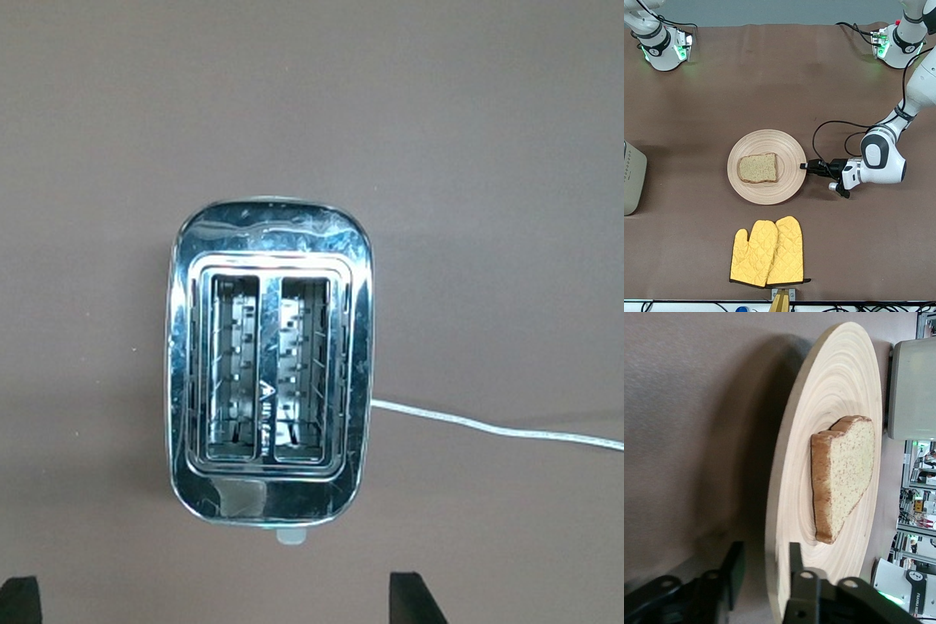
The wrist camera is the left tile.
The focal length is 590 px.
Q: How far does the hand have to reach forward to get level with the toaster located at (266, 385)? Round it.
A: The toaster located at (266, 385): 28 cm.
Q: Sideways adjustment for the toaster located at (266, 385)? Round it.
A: Best guess: 2 cm right.
